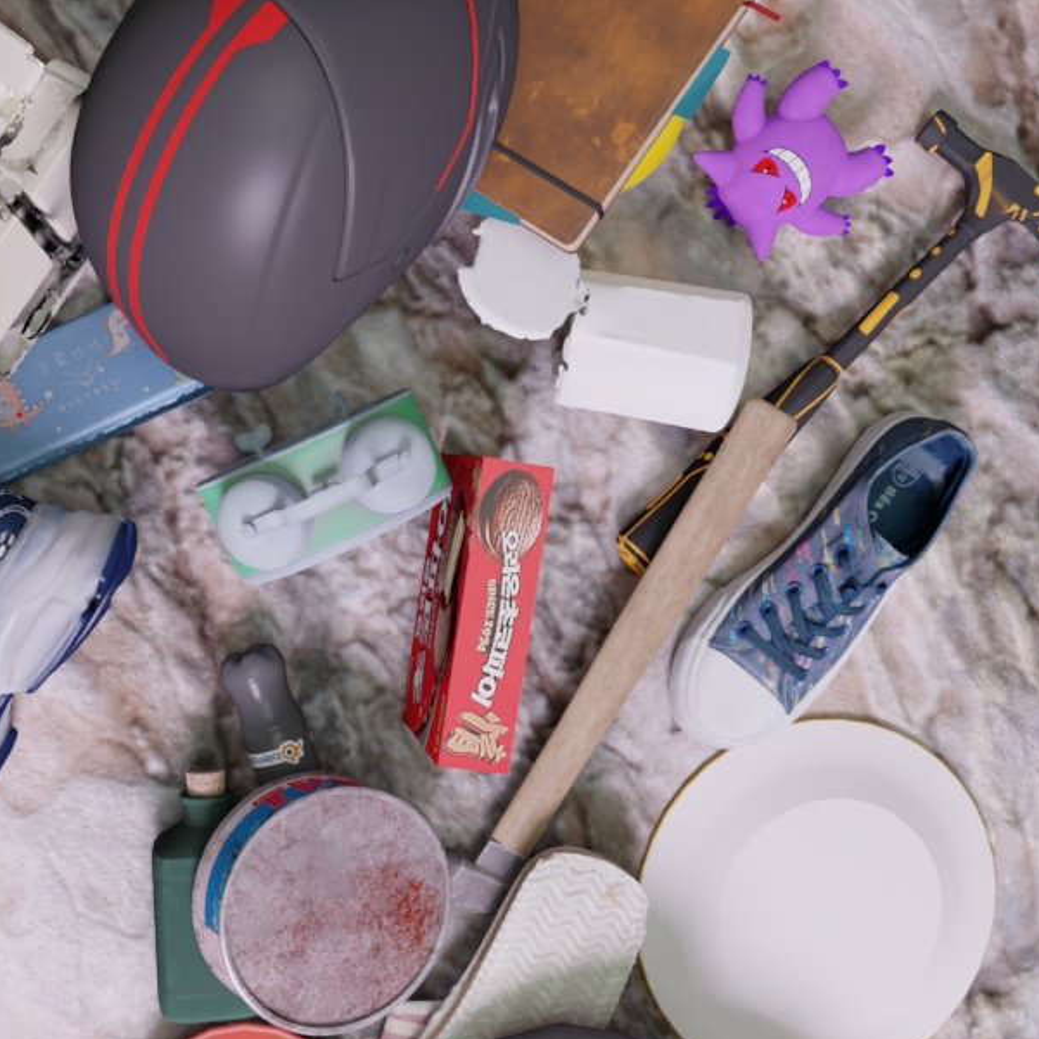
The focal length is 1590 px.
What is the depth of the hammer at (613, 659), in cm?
88.2
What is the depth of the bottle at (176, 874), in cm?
86.1
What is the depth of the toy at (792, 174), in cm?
88.0
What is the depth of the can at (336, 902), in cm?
83.1
